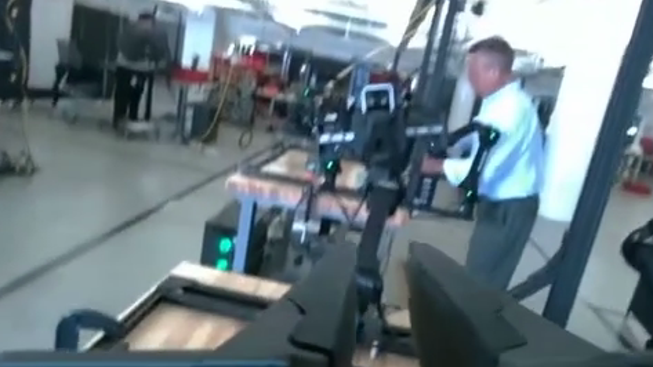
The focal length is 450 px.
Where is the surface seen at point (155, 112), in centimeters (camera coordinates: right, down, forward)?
(-226.4, -94.6, 604.1)

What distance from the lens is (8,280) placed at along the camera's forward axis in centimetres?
254.6

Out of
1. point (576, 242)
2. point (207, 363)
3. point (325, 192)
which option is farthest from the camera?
point (325, 192)

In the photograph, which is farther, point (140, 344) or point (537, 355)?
point (140, 344)

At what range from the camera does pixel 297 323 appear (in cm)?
6.4

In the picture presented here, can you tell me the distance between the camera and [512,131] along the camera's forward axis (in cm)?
198.3

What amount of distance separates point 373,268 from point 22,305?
7.505ft

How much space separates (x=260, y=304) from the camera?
949 millimetres

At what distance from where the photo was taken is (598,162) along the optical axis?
2.259 ft

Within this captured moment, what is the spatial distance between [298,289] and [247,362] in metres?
0.041

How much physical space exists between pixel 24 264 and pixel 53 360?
3299mm

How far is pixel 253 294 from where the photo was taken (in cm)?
97.6

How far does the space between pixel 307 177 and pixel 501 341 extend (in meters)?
2.308

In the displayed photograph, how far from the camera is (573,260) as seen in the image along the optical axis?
71.8cm

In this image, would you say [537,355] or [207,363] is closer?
[207,363]

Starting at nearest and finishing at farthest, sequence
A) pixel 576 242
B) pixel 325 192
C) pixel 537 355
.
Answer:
pixel 537 355
pixel 576 242
pixel 325 192

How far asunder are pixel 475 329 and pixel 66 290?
9.680 feet

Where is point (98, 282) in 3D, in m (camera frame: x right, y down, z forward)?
(-1.353, 0.588, 2.712)

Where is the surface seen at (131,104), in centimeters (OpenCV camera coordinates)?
(-254.2, -104.2, 596.8)

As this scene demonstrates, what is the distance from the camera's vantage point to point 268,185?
211.8 cm

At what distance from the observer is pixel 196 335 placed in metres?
0.813

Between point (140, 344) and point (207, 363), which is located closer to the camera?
point (207, 363)

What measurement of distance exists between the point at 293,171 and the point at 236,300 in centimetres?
150.1
